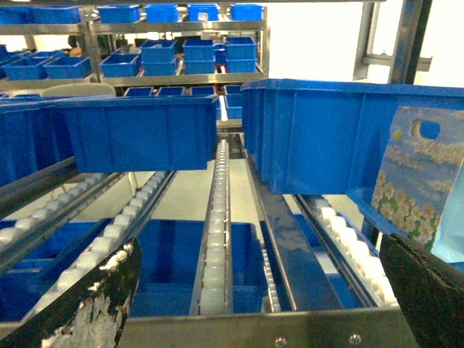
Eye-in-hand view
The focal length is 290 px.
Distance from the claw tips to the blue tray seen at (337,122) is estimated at 36.3 cm.
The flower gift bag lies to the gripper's right.
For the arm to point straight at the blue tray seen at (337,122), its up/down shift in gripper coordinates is 7.3 cm down.
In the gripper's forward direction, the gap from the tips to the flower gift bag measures 19.2 cm.
